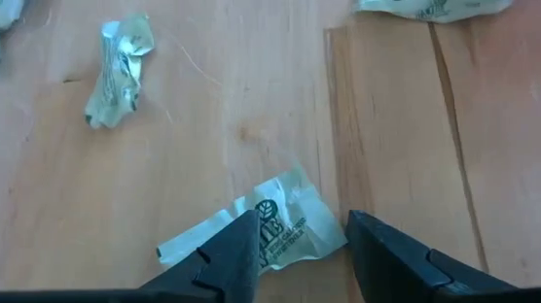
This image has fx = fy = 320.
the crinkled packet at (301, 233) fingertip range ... 0.2 in
